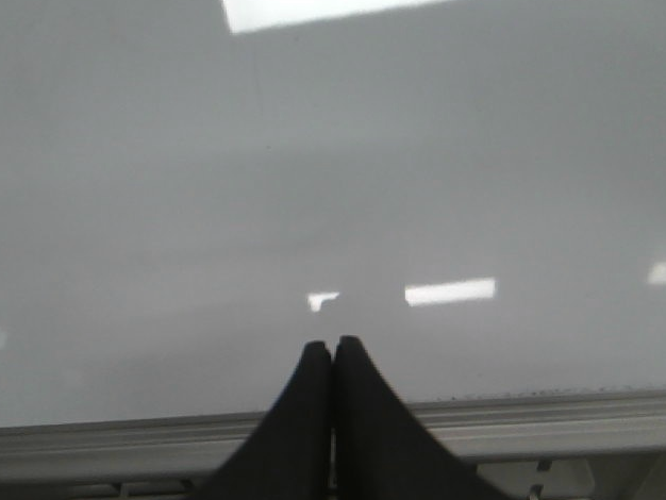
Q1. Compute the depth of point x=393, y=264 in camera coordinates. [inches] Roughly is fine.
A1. About 7 inches.

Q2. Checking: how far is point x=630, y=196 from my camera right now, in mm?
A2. About 185 millimeters.

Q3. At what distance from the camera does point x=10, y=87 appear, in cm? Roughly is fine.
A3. About 19 centimeters.

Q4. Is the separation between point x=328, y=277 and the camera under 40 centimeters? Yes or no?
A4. Yes.

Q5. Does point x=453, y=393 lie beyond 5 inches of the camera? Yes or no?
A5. Yes.

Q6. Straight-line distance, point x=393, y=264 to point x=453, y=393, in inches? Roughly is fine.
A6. About 2 inches.

